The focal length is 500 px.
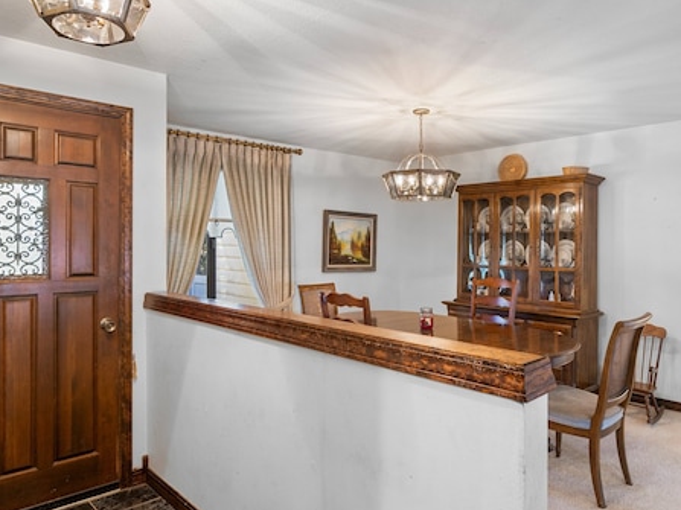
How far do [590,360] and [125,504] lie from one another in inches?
151

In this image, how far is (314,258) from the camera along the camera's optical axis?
5.11 m

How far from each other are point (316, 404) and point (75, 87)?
82.6 inches

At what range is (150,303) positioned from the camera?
8.95ft

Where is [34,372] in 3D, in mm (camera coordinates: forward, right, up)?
(2407, -1532, -586)

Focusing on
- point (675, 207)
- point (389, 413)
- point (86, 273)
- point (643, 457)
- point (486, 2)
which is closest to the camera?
point (389, 413)

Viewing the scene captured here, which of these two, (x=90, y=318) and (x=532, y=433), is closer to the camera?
(x=532, y=433)

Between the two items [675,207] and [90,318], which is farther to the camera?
[675,207]

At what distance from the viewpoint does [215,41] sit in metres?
2.46

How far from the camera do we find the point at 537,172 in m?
4.91

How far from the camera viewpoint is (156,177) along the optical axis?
2.84 meters

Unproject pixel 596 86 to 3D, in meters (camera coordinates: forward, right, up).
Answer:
(3.19, 1.60, 1.06)

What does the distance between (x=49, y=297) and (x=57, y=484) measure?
97 centimetres

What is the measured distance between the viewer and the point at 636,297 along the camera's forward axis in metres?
4.41

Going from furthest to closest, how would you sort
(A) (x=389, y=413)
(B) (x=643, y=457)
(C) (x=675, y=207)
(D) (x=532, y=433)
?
1. (C) (x=675, y=207)
2. (B) (x=643, y=457)
3. (A) (x=389, y=413)
4. (D) (x=532, y=433)

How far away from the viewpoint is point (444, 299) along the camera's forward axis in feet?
18.6

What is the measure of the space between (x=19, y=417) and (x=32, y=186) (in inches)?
45.1

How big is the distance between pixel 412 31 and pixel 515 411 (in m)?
1.86

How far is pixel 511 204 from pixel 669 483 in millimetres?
2577

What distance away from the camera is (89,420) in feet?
8.52

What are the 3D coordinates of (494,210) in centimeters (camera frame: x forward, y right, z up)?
(488, 148, 43)

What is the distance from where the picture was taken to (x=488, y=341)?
2.82 m

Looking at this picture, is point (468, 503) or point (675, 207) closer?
point (468, 503)
